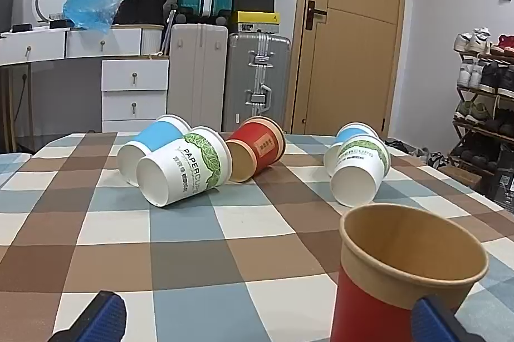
[INFO] the green-print white cup at pixel column 194, row 164 width, estimated: 0.060 m
[INFO] true length of the green-print white cup at pixel column 194, row 164: 0.104 m
[INFO] larger camera distance the blue cup at pixel column 166, row 128 or the red paper cup at pixel column 401, row 254: the blue cup
[INFO] distance from camera to the green-print white cup at pixel column 194, row 164: 0.343 m
